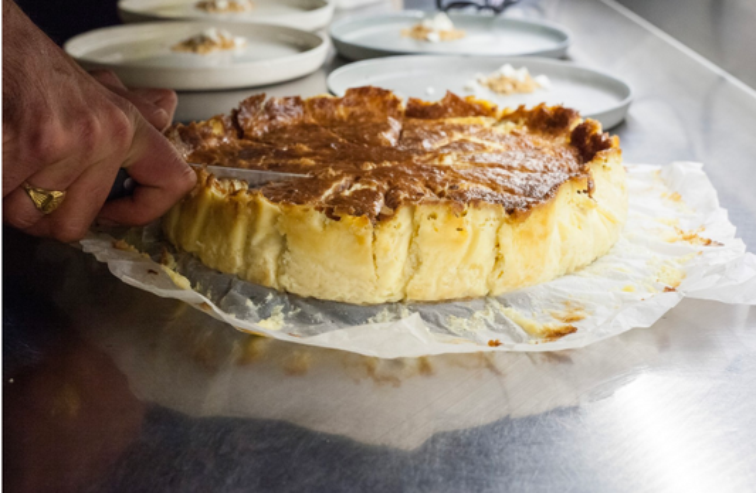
[request] I want to know how far the white plate at (x=464, y=70) is from the camera. Give it in m. Reply in plain English.
[reply] The depth is 0.875 m.
